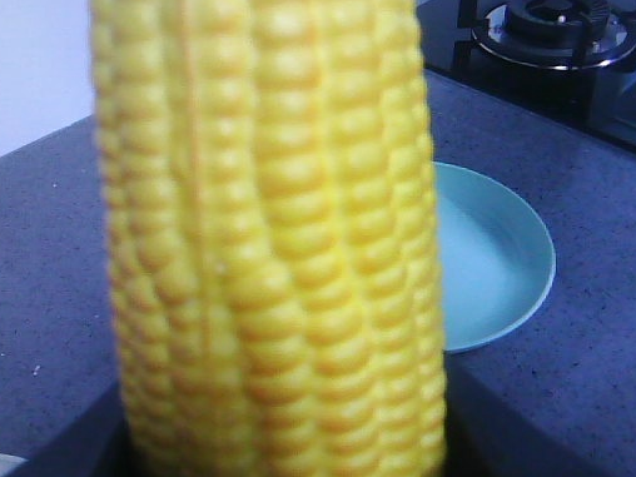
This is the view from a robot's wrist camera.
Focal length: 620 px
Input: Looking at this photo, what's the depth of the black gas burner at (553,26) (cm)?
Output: 71.9 centimeters
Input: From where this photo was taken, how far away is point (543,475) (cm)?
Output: 7.2 centimeters
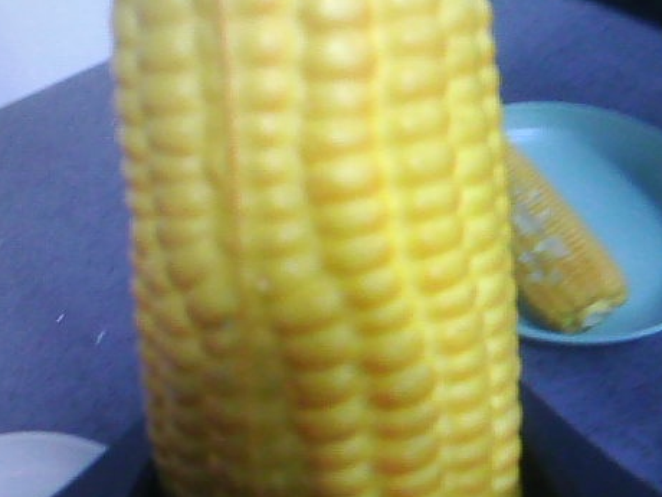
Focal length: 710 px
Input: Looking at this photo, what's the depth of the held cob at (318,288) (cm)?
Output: 7.7 centimeters
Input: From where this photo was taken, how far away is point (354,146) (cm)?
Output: 7.5 centimeters
